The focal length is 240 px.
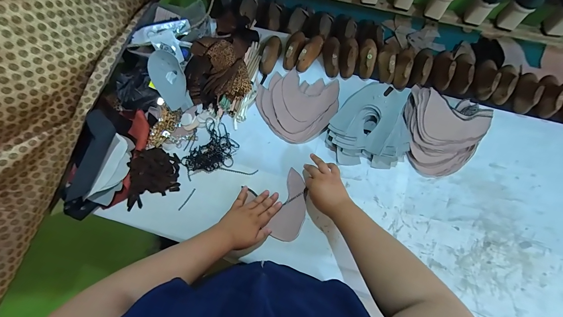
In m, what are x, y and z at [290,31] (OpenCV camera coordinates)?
(0.032, -0.438, 0.832)

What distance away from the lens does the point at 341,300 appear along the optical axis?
0.310 metres

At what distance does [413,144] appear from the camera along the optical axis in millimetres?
625

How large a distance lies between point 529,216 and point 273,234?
629 mm

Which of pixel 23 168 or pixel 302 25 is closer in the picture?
pixel 23 168

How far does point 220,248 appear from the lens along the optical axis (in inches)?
18.69

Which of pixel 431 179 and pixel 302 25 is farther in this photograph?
pixel 302 25

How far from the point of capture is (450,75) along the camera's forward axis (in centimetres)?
66.5

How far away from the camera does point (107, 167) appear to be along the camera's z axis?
0.622 meters

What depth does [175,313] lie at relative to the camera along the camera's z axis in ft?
0.830

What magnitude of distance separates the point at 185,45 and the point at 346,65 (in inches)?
18.89

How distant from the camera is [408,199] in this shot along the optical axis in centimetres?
61.9

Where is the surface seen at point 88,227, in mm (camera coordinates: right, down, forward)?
(-587, 209, 735)

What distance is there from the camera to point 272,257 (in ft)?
1.882

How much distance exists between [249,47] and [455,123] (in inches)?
23.94

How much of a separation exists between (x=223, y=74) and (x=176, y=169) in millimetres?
287

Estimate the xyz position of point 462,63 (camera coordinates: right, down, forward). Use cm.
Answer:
(49.8, -26.2, 66.5)

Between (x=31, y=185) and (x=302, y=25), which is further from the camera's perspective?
(x=302, y=25)

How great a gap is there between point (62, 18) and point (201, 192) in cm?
52.7

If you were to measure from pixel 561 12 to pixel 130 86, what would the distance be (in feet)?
3.656

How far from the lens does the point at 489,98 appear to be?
682 millimetres
